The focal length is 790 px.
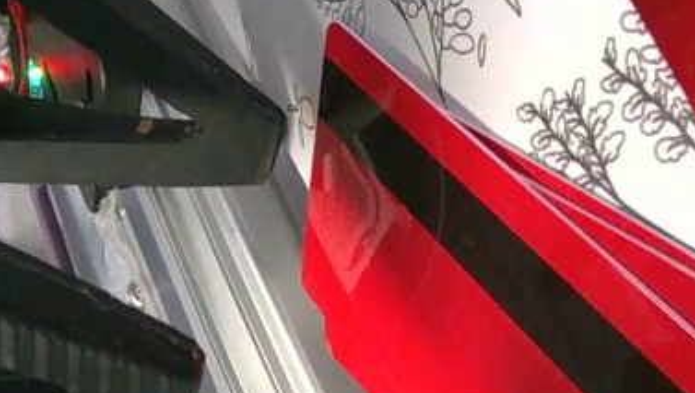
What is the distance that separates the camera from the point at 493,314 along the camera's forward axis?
0.332 feet

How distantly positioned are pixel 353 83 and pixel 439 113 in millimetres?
22

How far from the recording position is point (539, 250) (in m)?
0.091

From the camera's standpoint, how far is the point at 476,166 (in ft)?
0.323

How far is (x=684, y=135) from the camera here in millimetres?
72

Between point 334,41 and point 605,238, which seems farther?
point 334,41

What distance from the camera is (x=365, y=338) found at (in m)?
0.134

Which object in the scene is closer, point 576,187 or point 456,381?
point 576,187

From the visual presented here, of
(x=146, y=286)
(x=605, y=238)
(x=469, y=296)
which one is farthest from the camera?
(x=146, y=286)

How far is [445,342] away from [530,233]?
0.027 metres

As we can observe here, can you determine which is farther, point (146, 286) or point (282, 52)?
point (146, 286)

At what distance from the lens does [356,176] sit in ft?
0.414

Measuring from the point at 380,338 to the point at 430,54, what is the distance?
1.92 inches

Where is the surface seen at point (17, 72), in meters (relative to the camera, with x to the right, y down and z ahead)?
(-0.107, -0.040, 0.280)

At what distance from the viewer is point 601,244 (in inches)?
3.25

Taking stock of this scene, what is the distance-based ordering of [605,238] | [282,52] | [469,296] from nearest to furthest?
[605,238]
[469,296]
[282,52]

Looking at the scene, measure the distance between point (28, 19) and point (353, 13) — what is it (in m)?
0.178

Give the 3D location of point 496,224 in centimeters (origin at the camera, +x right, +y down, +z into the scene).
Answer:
(1.9, 0.3, 9.7)

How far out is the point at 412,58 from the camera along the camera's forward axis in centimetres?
11.0

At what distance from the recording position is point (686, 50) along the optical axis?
7.0 cm

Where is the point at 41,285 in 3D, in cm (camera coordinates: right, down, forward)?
(-3.5, 1.0, 9.6)

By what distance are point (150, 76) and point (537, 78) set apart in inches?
3.06

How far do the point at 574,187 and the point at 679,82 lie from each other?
19mm
